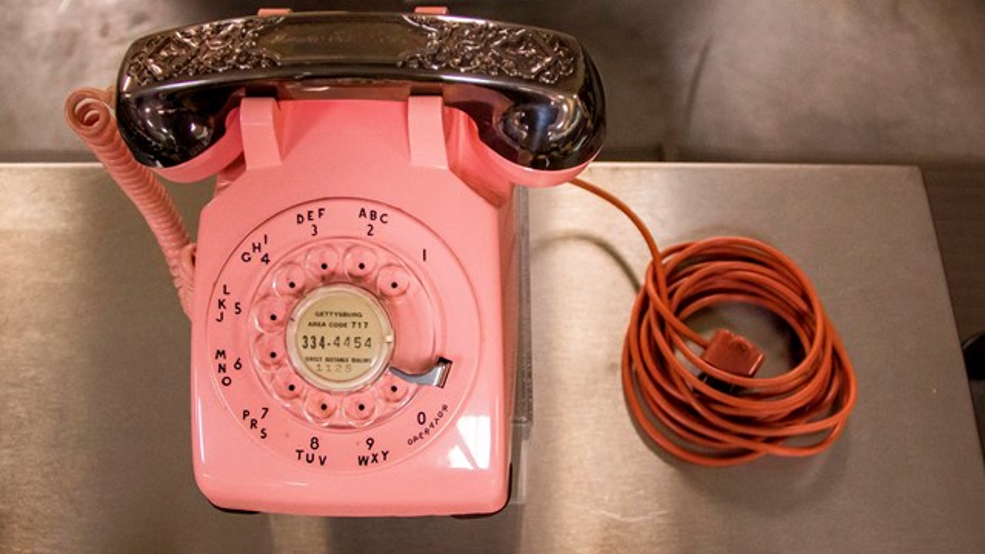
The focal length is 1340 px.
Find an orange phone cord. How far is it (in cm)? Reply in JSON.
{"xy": [756, 400], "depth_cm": 70.6}
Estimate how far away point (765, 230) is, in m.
0.77
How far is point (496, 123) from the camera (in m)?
0.61
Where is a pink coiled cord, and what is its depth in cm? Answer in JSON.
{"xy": [134, 183], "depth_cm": 66.7}
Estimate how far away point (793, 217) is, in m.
0.78
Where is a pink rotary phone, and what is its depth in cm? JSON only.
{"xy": [350, 243], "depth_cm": 62.1}
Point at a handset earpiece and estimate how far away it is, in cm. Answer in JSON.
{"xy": [376, 63], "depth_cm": 58.9}
